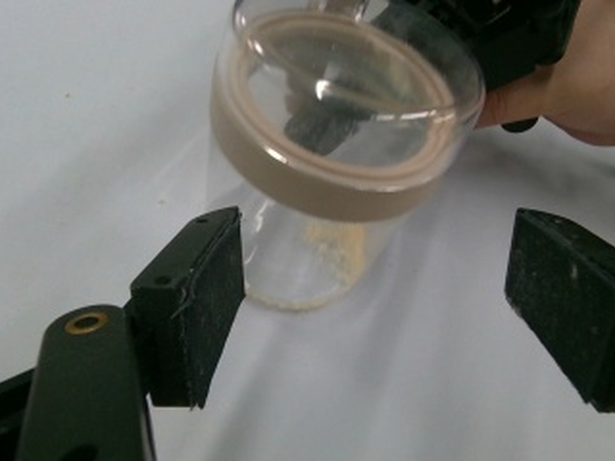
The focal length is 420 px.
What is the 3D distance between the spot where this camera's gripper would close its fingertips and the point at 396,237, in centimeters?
11.4

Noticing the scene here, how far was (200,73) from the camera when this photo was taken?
0.250 m

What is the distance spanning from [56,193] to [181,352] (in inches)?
6.05

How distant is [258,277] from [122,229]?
6.3 centimetres

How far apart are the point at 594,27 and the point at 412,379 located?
177mm

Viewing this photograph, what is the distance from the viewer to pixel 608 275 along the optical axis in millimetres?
72

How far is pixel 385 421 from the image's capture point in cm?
17.0

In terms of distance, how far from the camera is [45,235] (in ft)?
0.589

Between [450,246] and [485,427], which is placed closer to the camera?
[485,427]

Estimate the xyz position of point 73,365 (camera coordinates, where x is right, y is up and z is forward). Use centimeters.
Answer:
(-3.2, -1.8, 5.8)

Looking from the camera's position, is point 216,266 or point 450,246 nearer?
point 216,266

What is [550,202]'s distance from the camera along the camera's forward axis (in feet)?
0.860

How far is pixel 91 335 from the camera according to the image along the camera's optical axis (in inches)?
2.57

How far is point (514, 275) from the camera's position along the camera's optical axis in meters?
0.109

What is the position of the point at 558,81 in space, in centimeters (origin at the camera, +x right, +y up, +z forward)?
(11.6, 6.9, 18.5)

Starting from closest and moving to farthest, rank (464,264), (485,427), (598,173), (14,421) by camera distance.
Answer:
1. (14,421)
2. (485,427)
3. (464,264)
4. (598,173)

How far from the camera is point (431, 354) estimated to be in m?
0.190

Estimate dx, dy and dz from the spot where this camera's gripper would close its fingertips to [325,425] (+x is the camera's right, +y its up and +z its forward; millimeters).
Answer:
(-10, -75, 53)

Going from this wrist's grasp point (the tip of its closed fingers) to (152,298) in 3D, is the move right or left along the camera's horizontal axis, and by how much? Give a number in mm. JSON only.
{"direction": "left", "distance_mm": 42}

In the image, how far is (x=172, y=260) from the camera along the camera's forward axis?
7.9 centimetres

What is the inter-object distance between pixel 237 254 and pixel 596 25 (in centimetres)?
19.2

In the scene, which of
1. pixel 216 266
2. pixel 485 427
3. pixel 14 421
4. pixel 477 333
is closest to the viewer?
pixel 14 421

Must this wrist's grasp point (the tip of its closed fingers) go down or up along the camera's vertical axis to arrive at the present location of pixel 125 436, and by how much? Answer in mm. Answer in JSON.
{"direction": "down", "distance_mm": 21}

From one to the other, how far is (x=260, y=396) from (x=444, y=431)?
0.080 m

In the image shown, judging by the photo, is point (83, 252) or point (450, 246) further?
point (450, 246)

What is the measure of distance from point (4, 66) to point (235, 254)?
0.204 m

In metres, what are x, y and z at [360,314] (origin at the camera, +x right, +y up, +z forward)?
(0.025, -0.039, 0.193)
